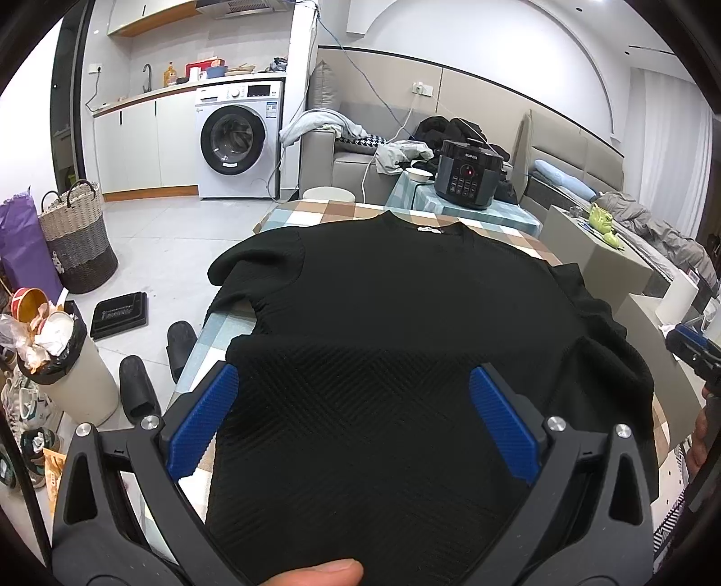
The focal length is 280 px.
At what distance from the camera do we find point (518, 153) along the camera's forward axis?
8.117 feet

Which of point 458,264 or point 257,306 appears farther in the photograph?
point 458,264

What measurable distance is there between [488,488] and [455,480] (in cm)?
3.7

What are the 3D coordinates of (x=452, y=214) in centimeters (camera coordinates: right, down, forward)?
(44.2, -31.2, 115.2)

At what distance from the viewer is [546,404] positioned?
242 mm

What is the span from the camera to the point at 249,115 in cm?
164.2

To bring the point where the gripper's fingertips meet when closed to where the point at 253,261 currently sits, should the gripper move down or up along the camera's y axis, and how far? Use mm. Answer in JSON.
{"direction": "up", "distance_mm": 75}

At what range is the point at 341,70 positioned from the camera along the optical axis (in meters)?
2.007

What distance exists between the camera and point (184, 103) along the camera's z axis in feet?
5.294

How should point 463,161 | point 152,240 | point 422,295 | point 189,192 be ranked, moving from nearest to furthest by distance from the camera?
1. point 422,295
2. point 463,161
3. point 152,240
4. point 189,192

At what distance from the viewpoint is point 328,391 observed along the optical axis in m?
0.253

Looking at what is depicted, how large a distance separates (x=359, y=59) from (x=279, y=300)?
8.708 feet

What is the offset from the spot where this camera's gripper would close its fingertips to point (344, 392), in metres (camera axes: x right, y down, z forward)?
(-0.007, 0.069, 0.126)

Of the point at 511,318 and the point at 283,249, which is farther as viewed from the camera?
the point at 283,249

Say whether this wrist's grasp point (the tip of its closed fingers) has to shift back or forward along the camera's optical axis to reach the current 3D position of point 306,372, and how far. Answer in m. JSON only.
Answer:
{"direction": "forward", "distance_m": 0.123}

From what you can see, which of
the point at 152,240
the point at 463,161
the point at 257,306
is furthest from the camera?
the point at 152,240

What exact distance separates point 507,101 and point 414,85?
1051 mm

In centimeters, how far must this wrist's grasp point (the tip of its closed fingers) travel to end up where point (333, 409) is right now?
14.3

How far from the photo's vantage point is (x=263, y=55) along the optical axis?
73.68 inches

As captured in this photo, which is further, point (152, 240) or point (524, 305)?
point (152, 240)

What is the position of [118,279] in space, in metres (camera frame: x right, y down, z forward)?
(-1.311, -0.031, 1.150)

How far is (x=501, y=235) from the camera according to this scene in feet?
2.335

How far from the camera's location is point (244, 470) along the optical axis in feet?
0.599

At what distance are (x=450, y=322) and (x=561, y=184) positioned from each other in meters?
2.705

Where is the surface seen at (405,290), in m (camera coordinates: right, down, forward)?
(0.076, 0.007, 0.400)

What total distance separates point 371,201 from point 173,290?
1.322m

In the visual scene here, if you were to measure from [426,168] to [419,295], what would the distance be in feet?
4.706
